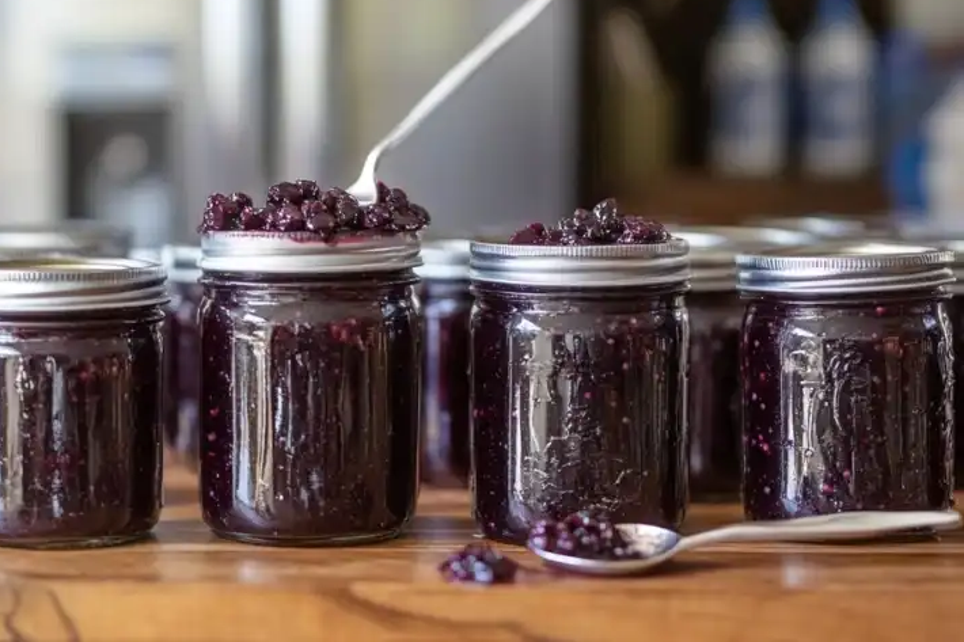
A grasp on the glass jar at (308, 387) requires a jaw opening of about 72 millimetres.
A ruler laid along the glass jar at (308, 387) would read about 102 millimetres.
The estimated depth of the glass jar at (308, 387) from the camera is 742 millimetres.
